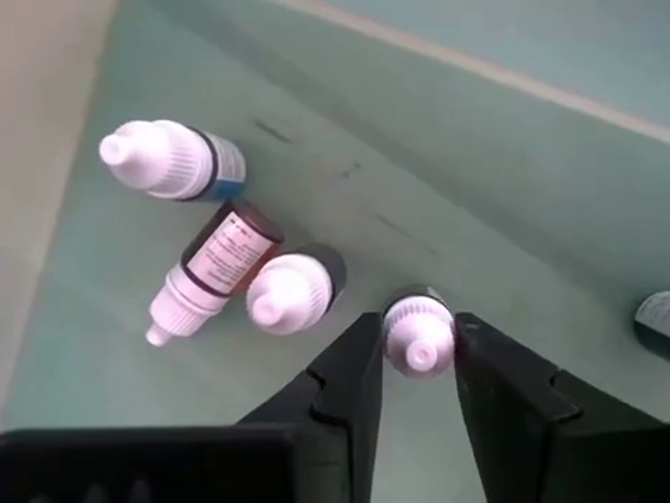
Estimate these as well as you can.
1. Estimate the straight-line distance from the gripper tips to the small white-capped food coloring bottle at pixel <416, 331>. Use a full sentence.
The distance separating the small white-capped food coloring bottle at pixel <416, 331> from the fingertips is 1.0 cm.
